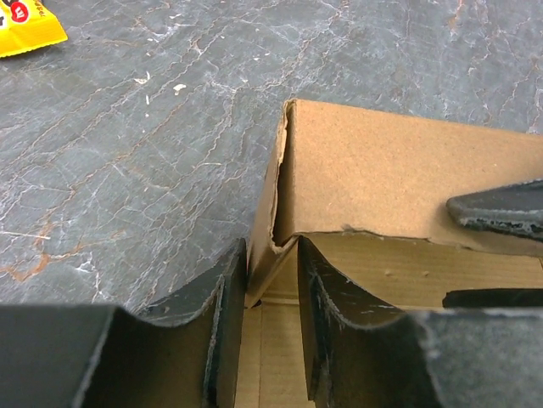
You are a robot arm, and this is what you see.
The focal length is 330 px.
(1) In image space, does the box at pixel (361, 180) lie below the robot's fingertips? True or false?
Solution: False.
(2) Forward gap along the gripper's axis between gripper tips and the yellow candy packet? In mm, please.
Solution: 130 mm.
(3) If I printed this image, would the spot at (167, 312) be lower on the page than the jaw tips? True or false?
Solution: True.
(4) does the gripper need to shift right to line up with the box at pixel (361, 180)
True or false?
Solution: True.
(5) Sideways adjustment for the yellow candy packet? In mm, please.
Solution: Left by 147 mm.
